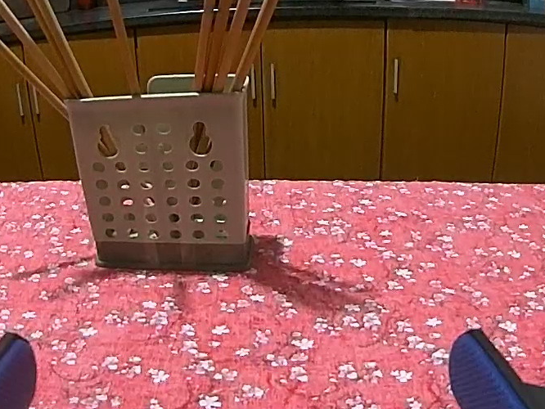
For a grab at the centre of this view, which way should the robot correct to get the perforated beige holder @ x=166, y=202, left or right?
Answer:
left
To spot the perforated beige holder @ x=166, y=202 near the beginning of an edge-to-edge sweep of the photo, should the sweep begin at the right or left edge?
Answer:
left
